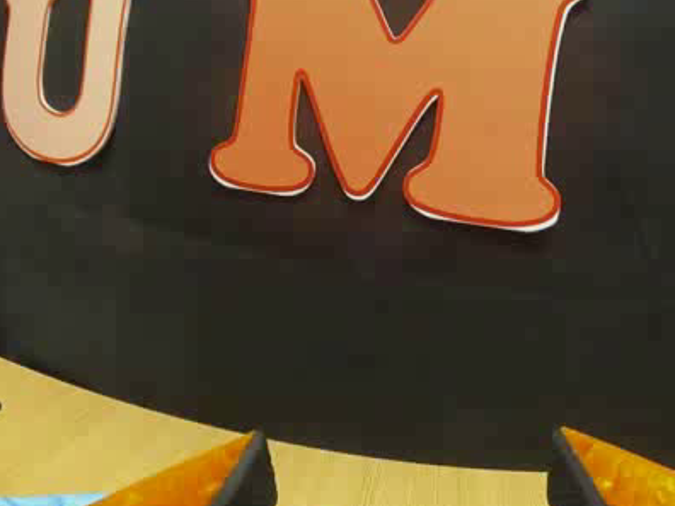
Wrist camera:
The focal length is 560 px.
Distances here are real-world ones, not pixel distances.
1. How much is the distance from pixel [138, 213] to pixel [51, 45]?
Around 11.7 inches.
2. Say how far pixel [237, 138] is from pixel [476, 351].
I get 14.0 inches.
3. How much distance separates the camera from pixel [51, 45]?
Looks like 23.9 inches.
4. What depth would a depth sensor at the camera report for pixel [138, 213]?
Maybe 24.0 inches.
5. If I'm looking through this camera, how far away is pixel [476, 351]?
Close to 21.8 inches.
6. What's the z-distance of pixel [246, 161] from the camera?
About 21.7 inches.
7. Give an estimate of the distance between pixel [246, 161] and pixel [517, 31].
Approximately 12.2 inches.
8. Need depth of pixel [113, 128] from the camera.
Estimated at 23.3 inches.
